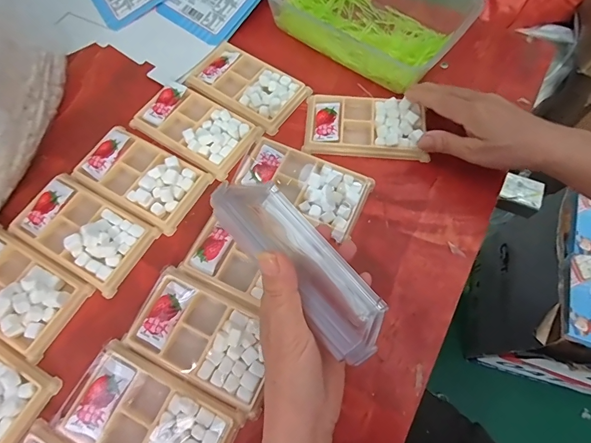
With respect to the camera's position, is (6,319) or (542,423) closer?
(6,319)

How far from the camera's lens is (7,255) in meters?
0.352

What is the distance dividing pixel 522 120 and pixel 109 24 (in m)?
0.506

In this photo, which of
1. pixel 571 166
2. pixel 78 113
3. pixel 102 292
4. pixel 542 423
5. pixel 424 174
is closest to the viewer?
pixel 571 166

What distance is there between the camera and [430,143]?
36.2 centimetres

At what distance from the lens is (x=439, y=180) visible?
1.249 ft

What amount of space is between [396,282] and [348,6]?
37.5cm

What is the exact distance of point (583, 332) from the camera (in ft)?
1.844

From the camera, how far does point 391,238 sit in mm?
359

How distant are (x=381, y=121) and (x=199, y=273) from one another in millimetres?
255

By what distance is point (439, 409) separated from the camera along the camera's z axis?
386 millimetres

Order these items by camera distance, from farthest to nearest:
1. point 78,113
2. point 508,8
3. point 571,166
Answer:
point 508,8 > point 78,113 > point 571,166

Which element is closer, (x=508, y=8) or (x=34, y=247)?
(x=34, y=247)

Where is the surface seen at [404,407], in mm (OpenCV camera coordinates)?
(92, 156, 299)

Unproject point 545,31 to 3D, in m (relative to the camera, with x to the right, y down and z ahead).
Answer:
(0.561, -0.428, 0.802)

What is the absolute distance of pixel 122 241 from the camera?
349 mm

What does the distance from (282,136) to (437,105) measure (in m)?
0.168

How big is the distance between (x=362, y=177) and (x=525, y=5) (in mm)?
731

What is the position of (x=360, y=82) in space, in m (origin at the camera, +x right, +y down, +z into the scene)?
(0.079, -0.171, 0.437)

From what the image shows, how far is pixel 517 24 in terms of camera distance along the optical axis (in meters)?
0.814

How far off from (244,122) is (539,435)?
3.340 ft

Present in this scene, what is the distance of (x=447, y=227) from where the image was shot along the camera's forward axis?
361 millimetres

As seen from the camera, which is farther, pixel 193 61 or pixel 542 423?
pixel 542 423
